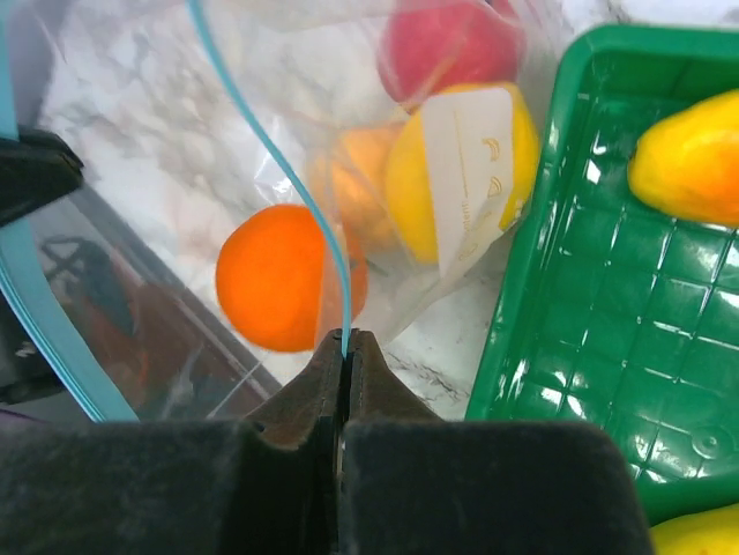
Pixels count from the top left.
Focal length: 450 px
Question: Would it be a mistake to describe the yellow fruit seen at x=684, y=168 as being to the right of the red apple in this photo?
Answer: No.

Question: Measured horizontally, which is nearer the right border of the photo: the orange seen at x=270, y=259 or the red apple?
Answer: The red apple.

